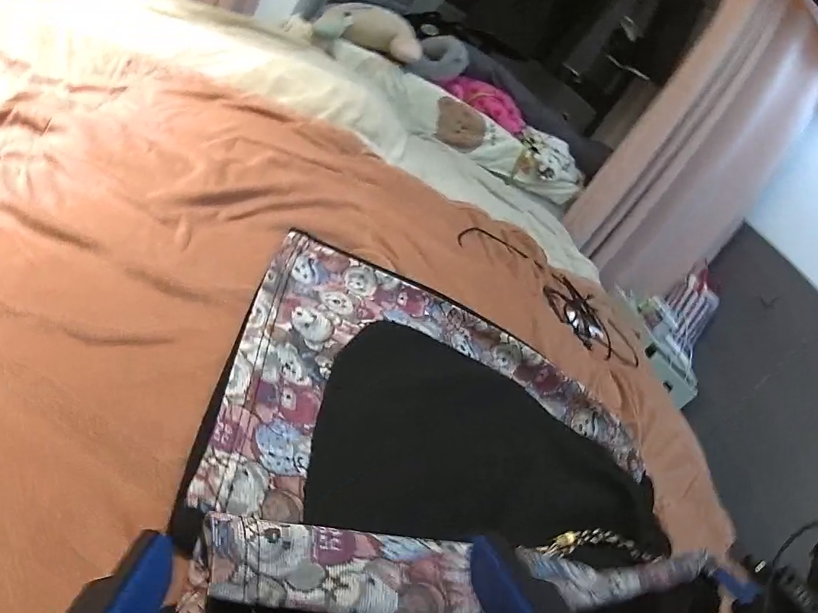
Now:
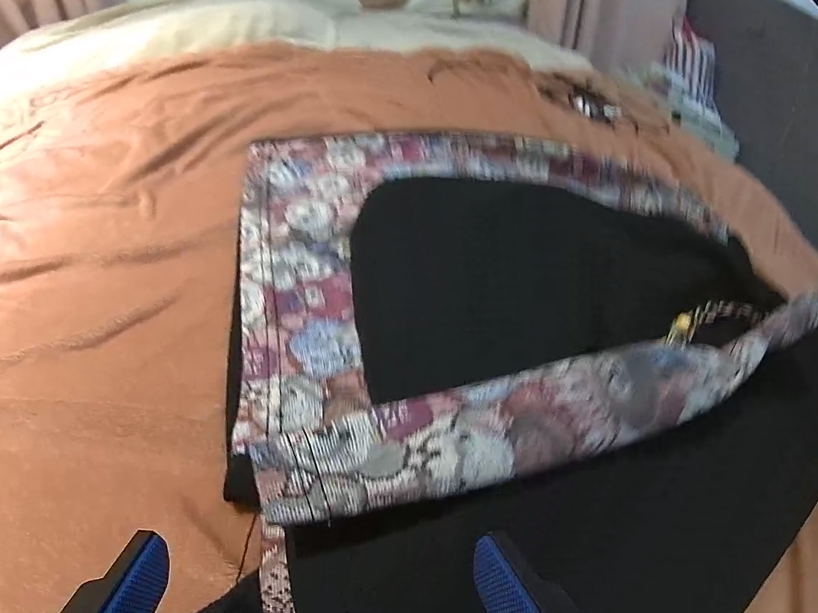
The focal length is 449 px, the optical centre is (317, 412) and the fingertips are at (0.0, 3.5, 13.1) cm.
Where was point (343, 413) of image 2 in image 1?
[281, 512]
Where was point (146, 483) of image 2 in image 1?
[99, 490]
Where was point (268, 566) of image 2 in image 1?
[187, 605]
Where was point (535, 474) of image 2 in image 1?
out of view
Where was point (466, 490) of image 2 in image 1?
out of view
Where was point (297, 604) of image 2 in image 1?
out of view
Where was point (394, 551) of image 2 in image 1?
out of view
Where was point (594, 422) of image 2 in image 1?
[467, 599]
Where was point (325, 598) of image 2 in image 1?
out of view
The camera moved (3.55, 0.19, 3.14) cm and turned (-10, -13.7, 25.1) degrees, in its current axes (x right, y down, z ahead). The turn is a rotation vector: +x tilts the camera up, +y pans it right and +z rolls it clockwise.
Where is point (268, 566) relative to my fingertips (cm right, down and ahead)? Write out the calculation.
Same point in image 1: (187, 605)
Lens distortion: significant, but it mostly cancels in the depth
Corrected for the turn = (187, 605) rotated by (10, 13.7, -25.1) degrees = (369, 528)
Disparity in x = 369 - 268 = 101 px
Pixels from centre = 369 - 317 = 52 px
Depth = (focal length × move right - pixels from centre × move ahead) / disparity = (449 × 3.55 - 52 × 3.14) / 101 = (1593.95 - 163.28) / 101 = 1430.67 / 101 = 14.2 cm
Right of the camera ≈ -1.6 cm
Down from the camera ≈ 5.1 cm
Offset = (right, down, depth) - fingertips = (-1.6, 5.1, 14.2) - (0.0, 3.5, 13.1) = (-1.6, 1.6, 1.1) cm
Between the fingers? no
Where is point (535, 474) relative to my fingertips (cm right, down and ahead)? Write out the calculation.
Same point in image 1: out of view, so can't triangulate
Estimated depth ≈ 15.6 cm
Right of the camera ≈ 8.4 cm
Down from the camera ≈ 2.4 cm
Offset = (right, down, depth) - fingertips = (8.4, 2.4, 15.6) - (0.0, 3.5, 13.1) = (8.4, -1.1, 2.5) cm
Between the fingers? no
